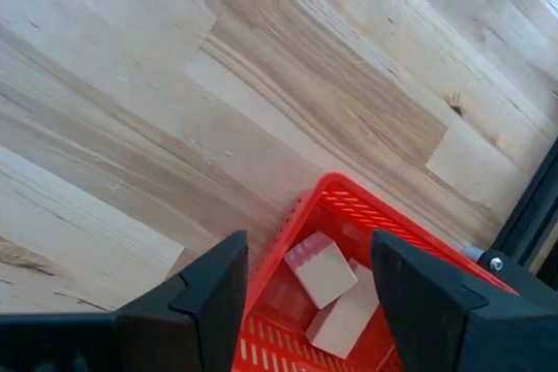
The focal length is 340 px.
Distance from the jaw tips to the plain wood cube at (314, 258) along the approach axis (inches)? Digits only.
2.8
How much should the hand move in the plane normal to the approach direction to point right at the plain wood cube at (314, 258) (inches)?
0.3 right, then 2.0 down
